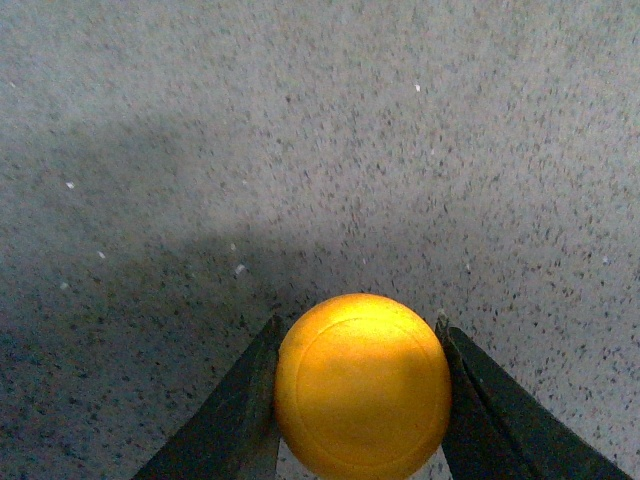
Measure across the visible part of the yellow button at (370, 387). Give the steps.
Real span ≈ 3.7 cm
Edges: (275, 387), (450, 387)
Span in the image = 450 - 275 = 175 px
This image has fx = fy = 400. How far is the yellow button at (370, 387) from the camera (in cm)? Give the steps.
Depth = focal length × real span / span in the image = 400 × 3.7 / 175 = 8.5 cm
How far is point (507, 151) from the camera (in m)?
0.215
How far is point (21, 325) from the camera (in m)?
0.166
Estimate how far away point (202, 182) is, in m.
0.198
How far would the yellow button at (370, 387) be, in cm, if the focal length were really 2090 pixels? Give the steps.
Depth = focal length × real span / span in the image = 2090 × 3.7 / 175 = 44.2 cm
